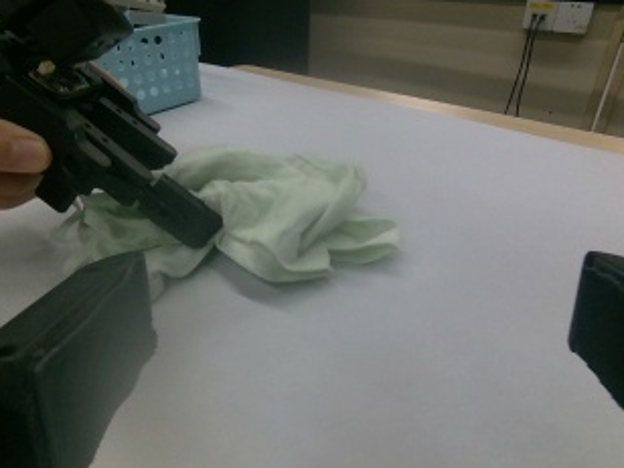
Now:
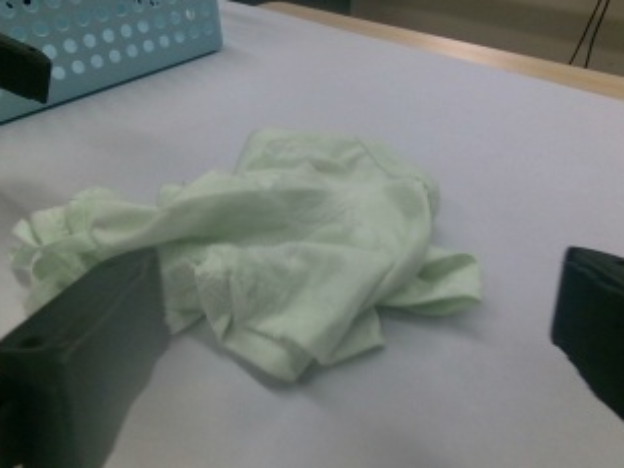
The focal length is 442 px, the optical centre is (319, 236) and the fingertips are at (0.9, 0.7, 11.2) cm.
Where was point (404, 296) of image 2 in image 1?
[343, 244]
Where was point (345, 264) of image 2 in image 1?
[297, 193]
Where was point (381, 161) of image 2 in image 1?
[316, 163]
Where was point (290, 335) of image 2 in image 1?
[258, 239]
